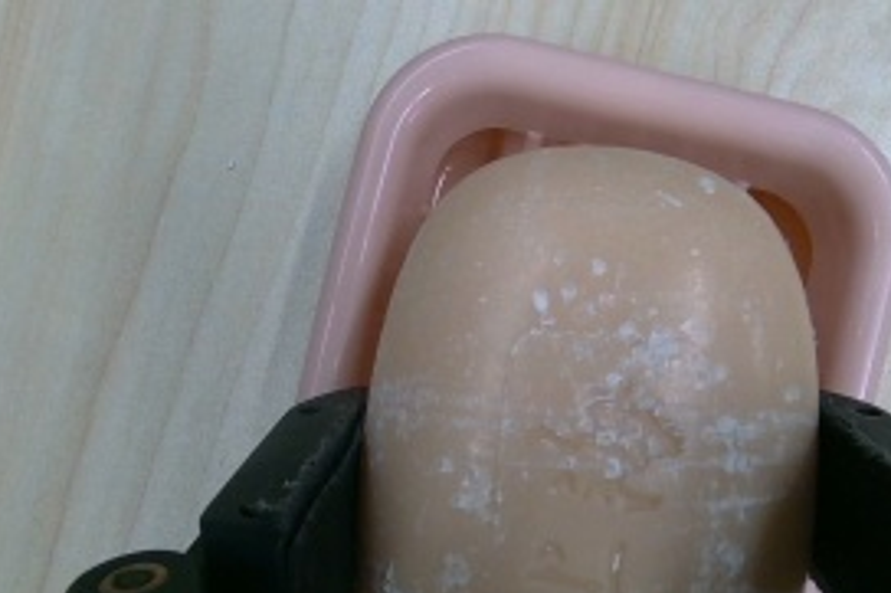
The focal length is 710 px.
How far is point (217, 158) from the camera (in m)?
0.140
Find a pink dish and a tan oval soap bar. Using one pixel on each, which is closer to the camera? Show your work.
Pink dish: pixel (496, 96), depth: about 11.4 cm
Tan oval soap bar: pixel (591, 401), depth: about 7.5 cm
Depths: 7.5 < 11.4
Answer: tan oval soap bar
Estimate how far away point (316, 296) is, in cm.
14.1
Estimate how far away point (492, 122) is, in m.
0.119
